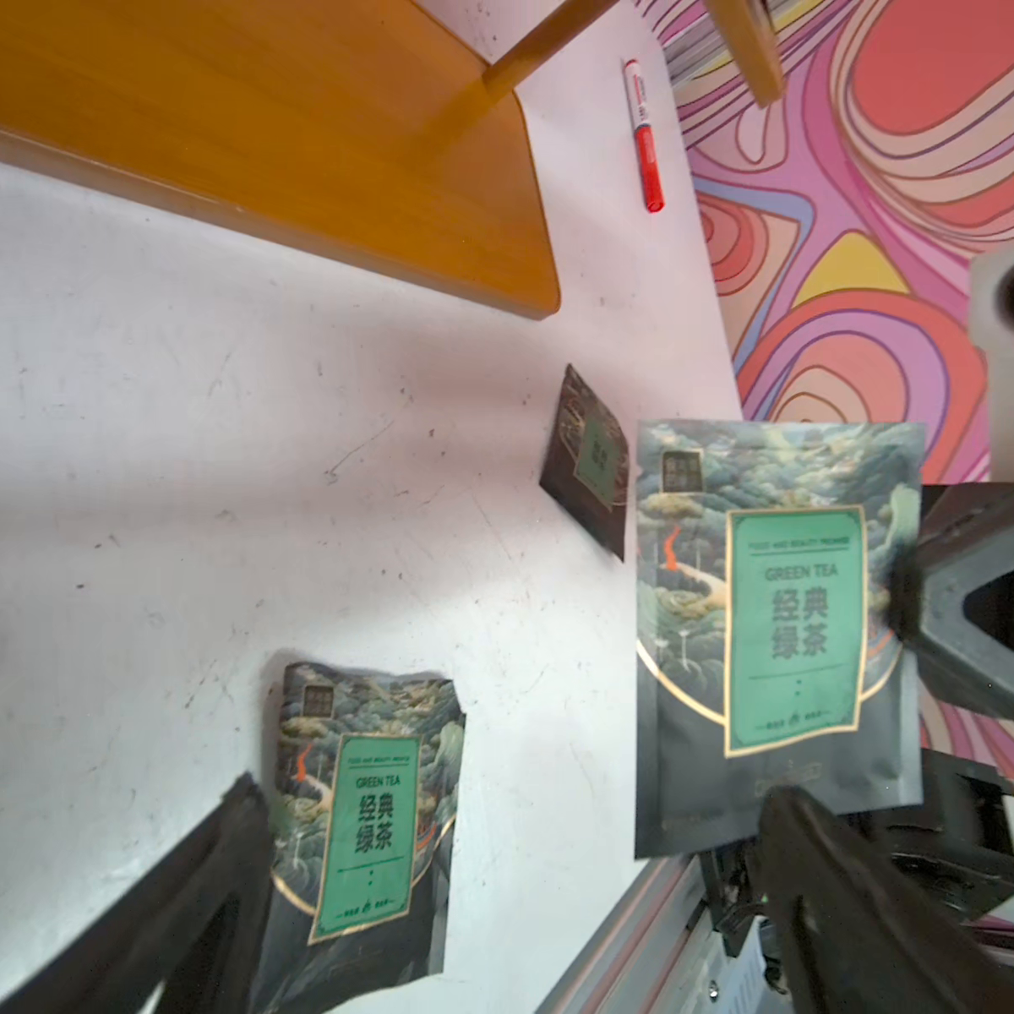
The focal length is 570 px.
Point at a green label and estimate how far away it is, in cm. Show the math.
Location: (796, 554)
Edges: (795, 511), (795, 740)
Apparent span = 740 - 511 = 229 px
Actual span ≈ 5.0 cm
Distance from the camera = focal length * actual span / apparent span = 570 * 5.0 / 229 = 12.4 cm
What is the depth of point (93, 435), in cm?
14.2
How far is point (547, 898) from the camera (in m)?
0.238
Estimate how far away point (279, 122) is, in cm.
19.4
